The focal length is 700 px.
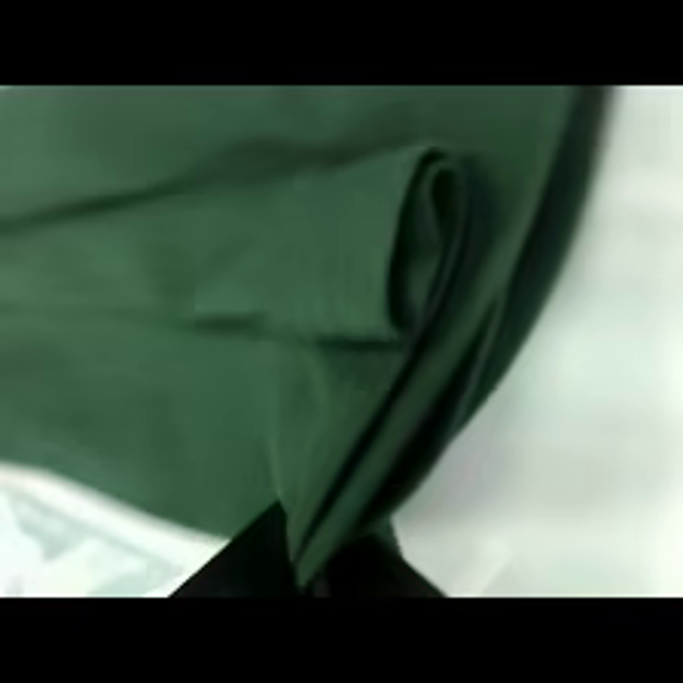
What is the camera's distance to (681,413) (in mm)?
169

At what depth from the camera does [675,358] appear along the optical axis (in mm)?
163
